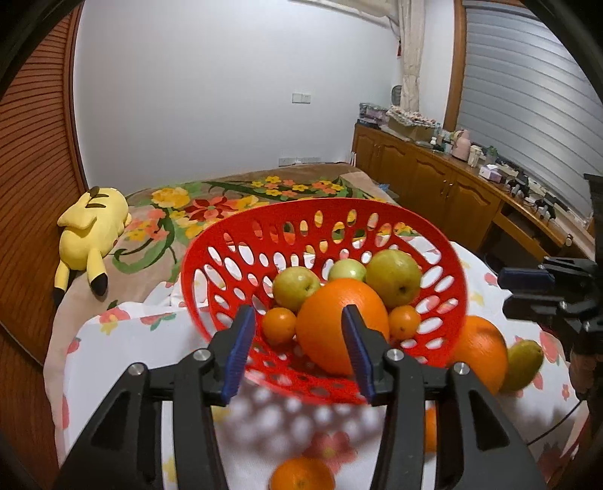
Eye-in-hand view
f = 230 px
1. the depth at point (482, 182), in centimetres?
It's roughly 100.4 centimetres from the lens.
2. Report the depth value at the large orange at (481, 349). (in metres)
0.140 metres or so.
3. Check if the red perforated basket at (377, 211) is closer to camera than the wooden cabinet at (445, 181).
Yes
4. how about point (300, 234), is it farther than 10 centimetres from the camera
Yes
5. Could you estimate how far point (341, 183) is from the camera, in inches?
Roughly 48.6 inches from the viewpoint.
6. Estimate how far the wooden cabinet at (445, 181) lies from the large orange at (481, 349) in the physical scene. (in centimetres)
Around 148.7 centimetres, point to point.
